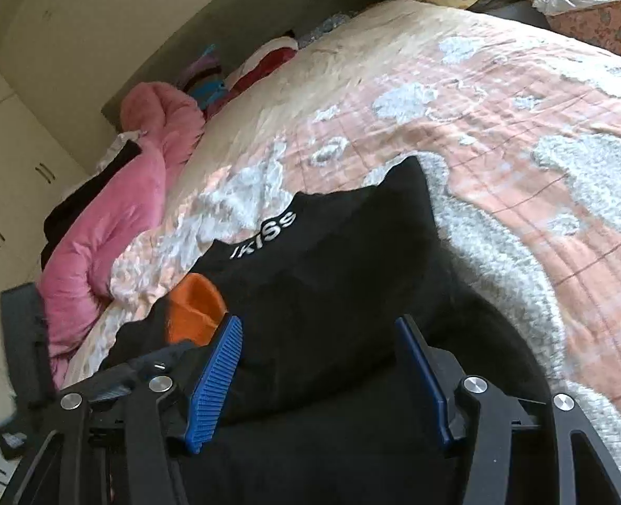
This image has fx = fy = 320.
Operator: How far is the point at <306, 100> beyond the point at <361, 129> as seen from the camera? A rough figure will do. Reply in plain English.
Robot: Relative to the point at <361, 129>, the point at <306, 100> is further back by 297 millimetres.
Operator: Measure the straight-line distance from the point at <306, 100> to the point at <553, 174>. A rough figure will do. Reply in plain English.
Robot: The direct distance between the point at <306, 100> and the point at <553, 174> works out to 655 millimetres.
Operator: At what distance from the camera does the point at <553, 174> appear? A rough figure will do. Reply in plain English.
Robot: The point at <553, 174> is at a depth of 192 millimetres.
Operator: Length of the straight line joining the point at <437, 162> and the point at <398, 502>? A rough figure will do. Reply in plain English.
Robot: As the crow flies, the point at <437, 162> to the point at <398, 502> is 278 millimetres.
Operator: From the camera's point of view, is the point at <166, 227> or the point at <185, 75> farther away? Reply in plain English.
Robot: Comparing the point at <166, 227> and the point at <185, 75>, the more distant object is the point at <185, 75>.
Operator: Tell me the depth offset from the point at <398, 502> to the point at <437, 162>. A rough figure will do. Reply in plain English.
Robot: From the camera, the point at <437, 162> is more distant than the point at <398, 502> by 157 millimetres.
Operator: Please give distance of the point at <361, 129> from the point at <166, 227>. A rough figure will do. Reply in plain English.
Robot: The distance of the point at <361, 129> from the point at <166, 227> is about 474 millimetres.
